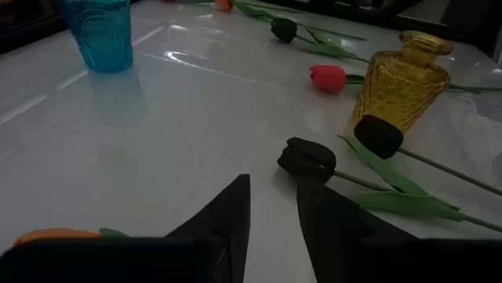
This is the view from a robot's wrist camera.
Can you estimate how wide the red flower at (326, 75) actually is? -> 43 mm.
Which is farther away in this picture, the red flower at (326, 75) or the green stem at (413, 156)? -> The red flower.
